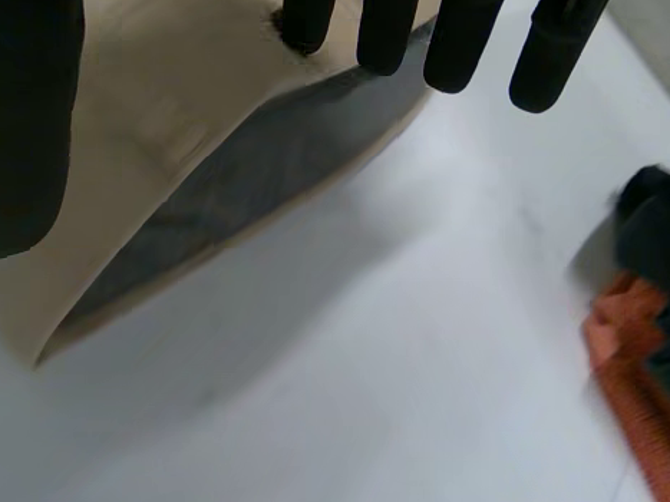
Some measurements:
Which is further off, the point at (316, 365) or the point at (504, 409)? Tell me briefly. the point at (504, 409)
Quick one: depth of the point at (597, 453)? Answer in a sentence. I'd estimate 262 millimeters.
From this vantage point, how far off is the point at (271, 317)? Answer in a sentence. The point at (271, 317) sits about 190 millimeters away.
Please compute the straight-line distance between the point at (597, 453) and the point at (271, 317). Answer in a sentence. The distance is about 170 millimeters.
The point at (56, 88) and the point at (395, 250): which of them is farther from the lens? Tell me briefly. the point at (395, 250)
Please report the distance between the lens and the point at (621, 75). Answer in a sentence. That's 536 millimeters.
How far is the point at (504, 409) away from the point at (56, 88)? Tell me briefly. Approximately 218 millimeters.
